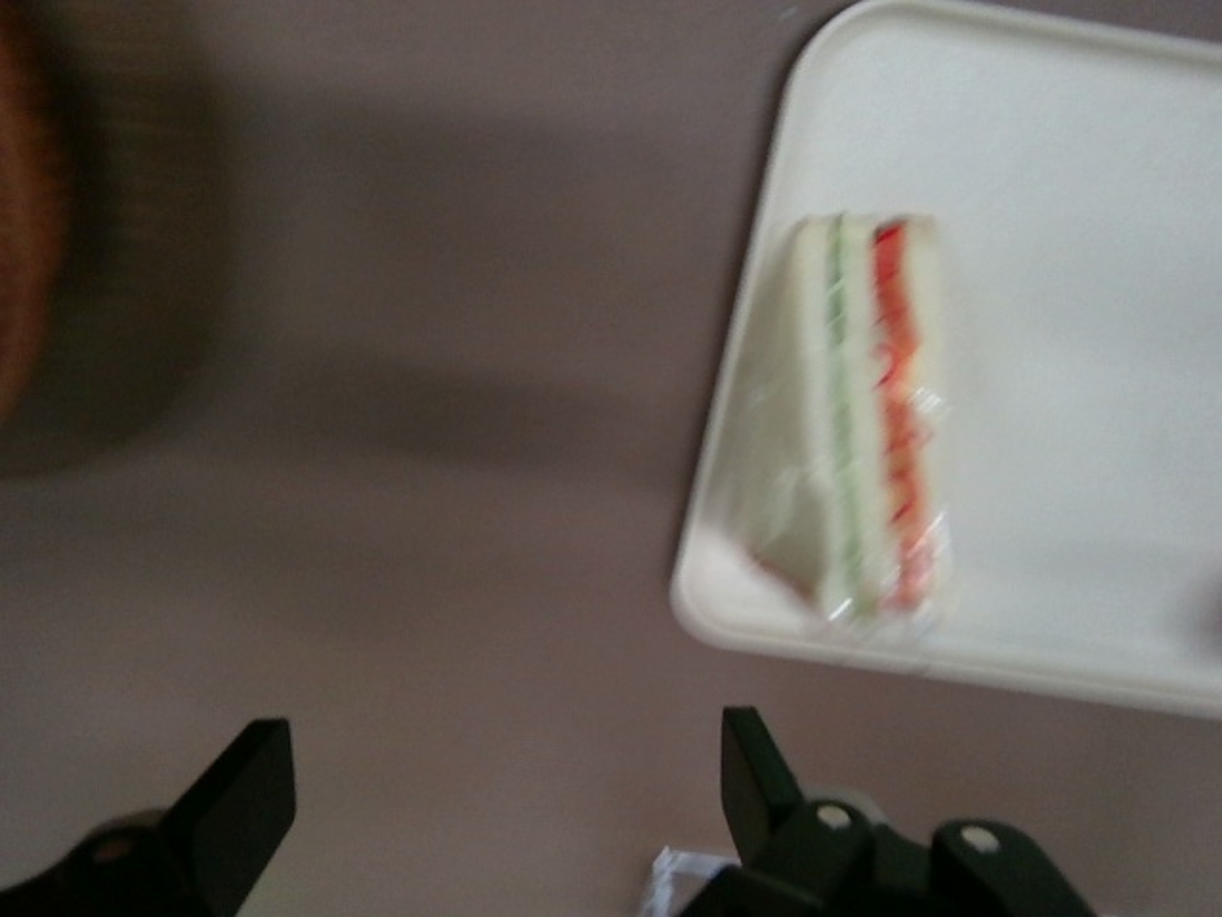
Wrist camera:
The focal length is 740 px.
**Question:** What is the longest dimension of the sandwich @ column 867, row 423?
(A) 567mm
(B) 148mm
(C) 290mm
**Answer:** B

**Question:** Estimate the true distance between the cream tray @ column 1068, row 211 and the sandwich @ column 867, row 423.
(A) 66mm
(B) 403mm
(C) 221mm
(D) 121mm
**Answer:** D

